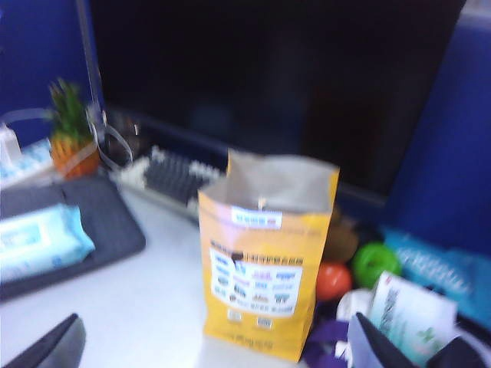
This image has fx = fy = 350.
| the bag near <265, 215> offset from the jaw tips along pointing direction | 23 centimetres |
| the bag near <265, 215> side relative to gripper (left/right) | right |
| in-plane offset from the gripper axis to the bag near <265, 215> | right 2 centimetres, down 14 centimetres |
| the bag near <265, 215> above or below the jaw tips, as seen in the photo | above |
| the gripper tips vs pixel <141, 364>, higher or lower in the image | higher |
